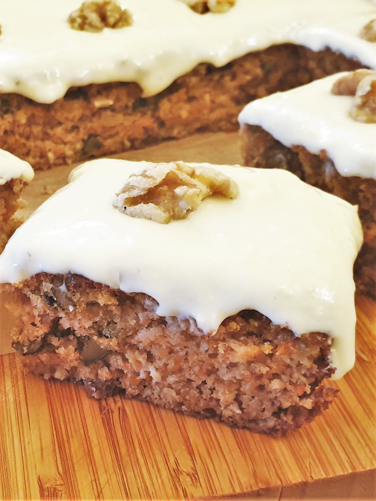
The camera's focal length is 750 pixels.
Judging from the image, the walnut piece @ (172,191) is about 1.1 inches long.
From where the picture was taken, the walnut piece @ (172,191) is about 6.8 inches away.
